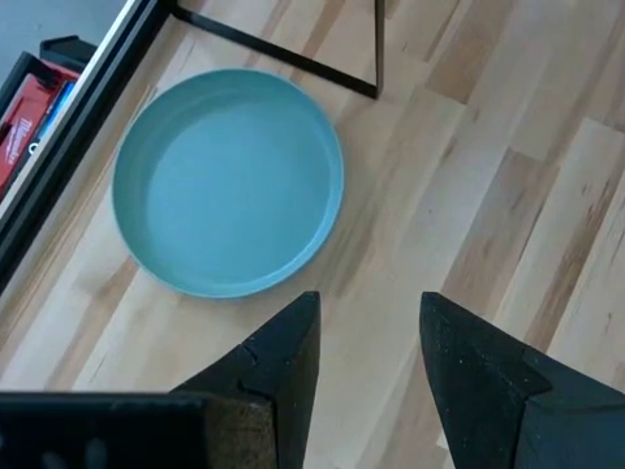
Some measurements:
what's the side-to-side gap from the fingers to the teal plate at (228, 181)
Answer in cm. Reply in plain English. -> The arm's lateral step to align the jaws with the teal plate at (228, 181) is 10.1 cm to the left.
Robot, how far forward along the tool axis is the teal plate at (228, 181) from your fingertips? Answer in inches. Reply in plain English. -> To be level with the teal plate at (228, 181), the gripper must still advance 9.7 in.
